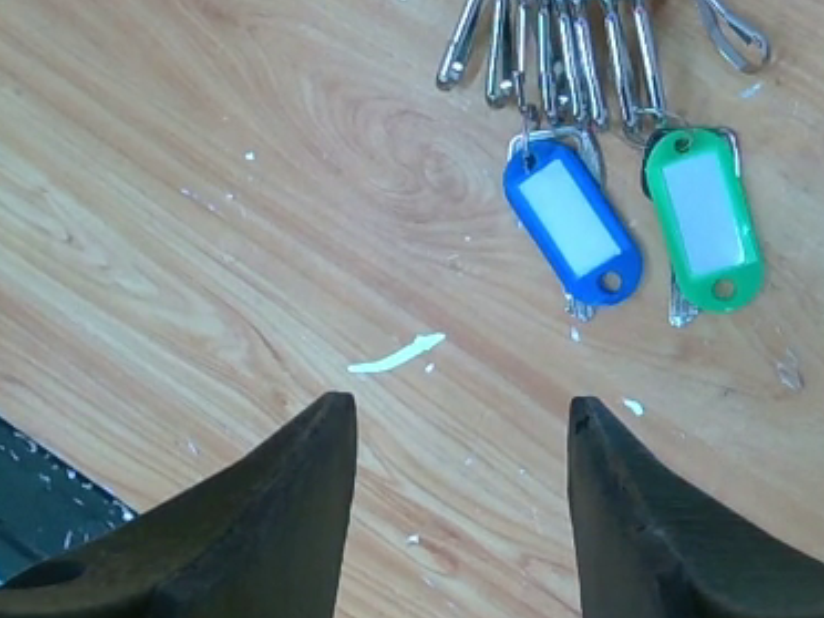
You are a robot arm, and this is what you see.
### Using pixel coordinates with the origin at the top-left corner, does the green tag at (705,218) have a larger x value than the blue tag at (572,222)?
yes

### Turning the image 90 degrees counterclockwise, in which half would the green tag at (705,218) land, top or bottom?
top

